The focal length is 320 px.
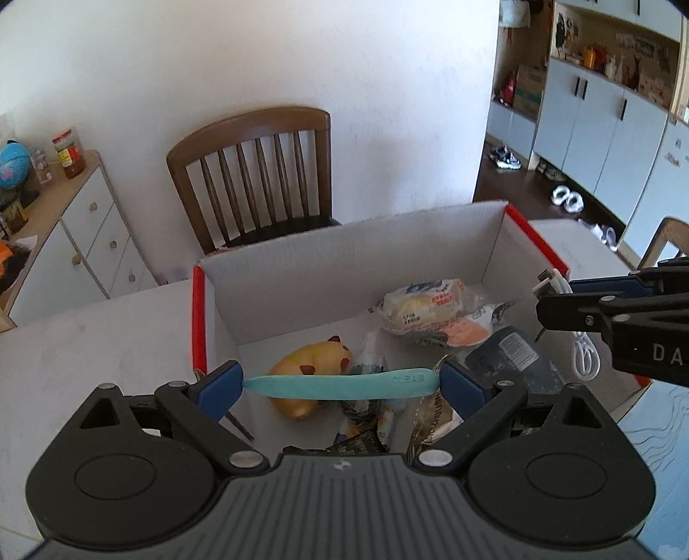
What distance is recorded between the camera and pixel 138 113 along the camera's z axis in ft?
2.172

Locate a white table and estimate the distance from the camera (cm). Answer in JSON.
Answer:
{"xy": [86, 345], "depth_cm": 29.5}

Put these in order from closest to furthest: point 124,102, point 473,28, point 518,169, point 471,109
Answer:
point 124,102 < point 473,28 < point 471,109 < point 518,169

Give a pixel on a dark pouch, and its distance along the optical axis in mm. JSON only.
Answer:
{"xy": [512, 358], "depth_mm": 222}

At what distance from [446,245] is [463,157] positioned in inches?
38.36

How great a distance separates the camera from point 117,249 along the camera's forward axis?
0.780 metres

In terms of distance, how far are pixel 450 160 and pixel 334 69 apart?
543 millimetres

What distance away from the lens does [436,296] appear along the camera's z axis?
10.03 inches

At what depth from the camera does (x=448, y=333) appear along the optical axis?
0.753 feet

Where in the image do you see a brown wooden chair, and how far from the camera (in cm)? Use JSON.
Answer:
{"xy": [258, 172], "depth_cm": 87.3}

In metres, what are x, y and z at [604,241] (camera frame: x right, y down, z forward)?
(1.663, -0.289, 1.513)

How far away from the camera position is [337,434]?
0.752 feet

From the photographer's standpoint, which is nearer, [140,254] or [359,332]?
[359,332]

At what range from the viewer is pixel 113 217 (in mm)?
769

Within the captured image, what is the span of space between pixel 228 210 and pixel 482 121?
3.029 feet

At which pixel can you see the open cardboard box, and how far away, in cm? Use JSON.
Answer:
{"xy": [344, 259], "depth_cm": 26.0}

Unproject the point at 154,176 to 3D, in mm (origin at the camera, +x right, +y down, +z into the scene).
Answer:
(-561, -332, 811)

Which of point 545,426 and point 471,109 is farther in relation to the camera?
point 471,109

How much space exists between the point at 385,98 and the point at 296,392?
950mm

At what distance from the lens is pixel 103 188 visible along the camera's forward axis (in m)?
0.718

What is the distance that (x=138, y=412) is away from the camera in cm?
7.9

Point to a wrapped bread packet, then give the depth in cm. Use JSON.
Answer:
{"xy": [423, 308], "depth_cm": 24.9}

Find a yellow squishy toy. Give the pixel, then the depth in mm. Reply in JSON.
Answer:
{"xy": [310, 366], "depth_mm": 230}
